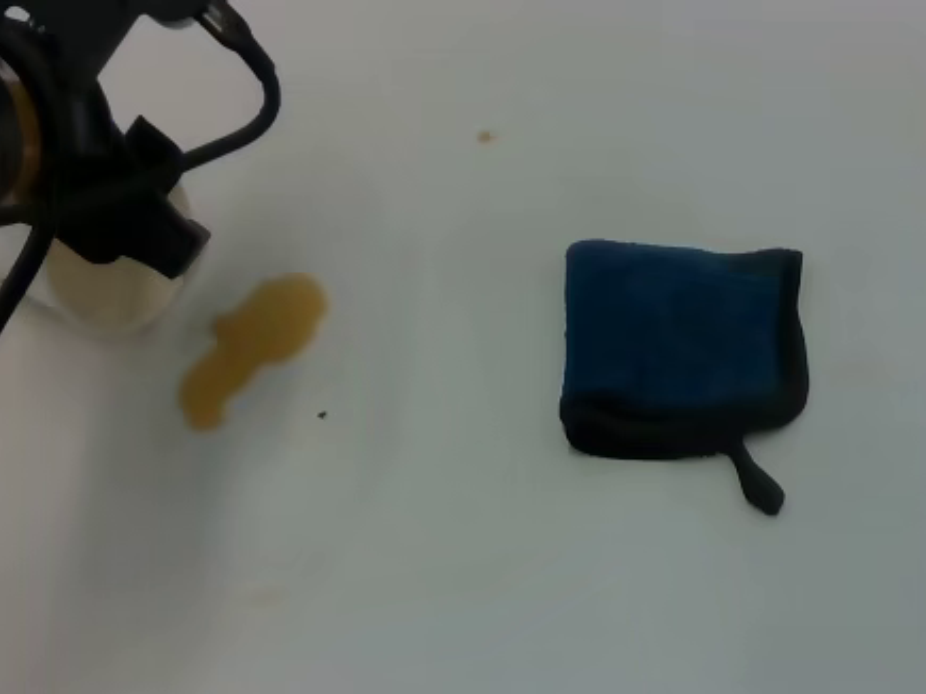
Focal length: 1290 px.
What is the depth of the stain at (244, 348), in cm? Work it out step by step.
Actual size ~ 8.9 cm
Edges: (182, 404), (316, 284)
Apparent size = sqrt((316 - 182)**2 + (404 - 284)**2) = 180 px
Depth = focal length * actual size / apparent size = 1290 * 8.9 / 180 = 63.8 cm
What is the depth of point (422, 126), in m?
0.70
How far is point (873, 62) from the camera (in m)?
0.71
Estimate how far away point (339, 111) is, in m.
0.70
